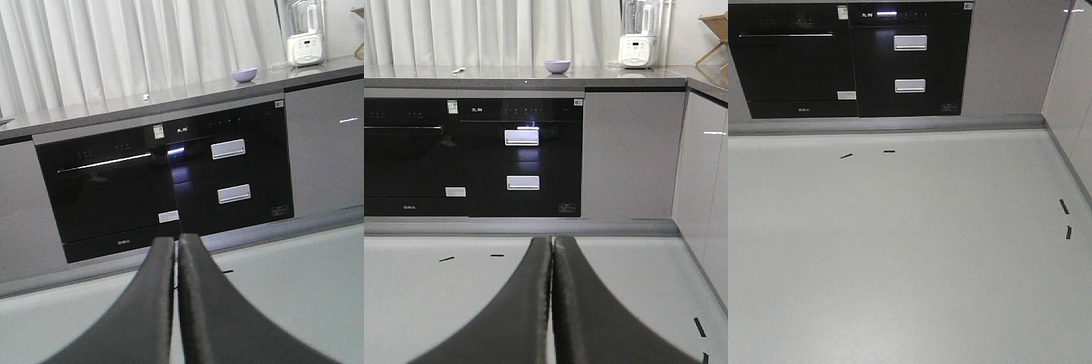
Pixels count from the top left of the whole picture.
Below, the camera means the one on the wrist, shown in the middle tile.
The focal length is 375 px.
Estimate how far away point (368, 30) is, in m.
2.291
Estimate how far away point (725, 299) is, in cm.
130.9
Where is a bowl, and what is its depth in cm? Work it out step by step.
Location: (557, 65)
Opposite edges: (545, 67), (569, 67)
Apparent size = 569 - 545 = 24 px
Real size ≈ 11.7 cm
Depth = focal length × real size / apparent size = 375 × 11.7 / 24 = 182.8 cm
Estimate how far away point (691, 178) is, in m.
1.647
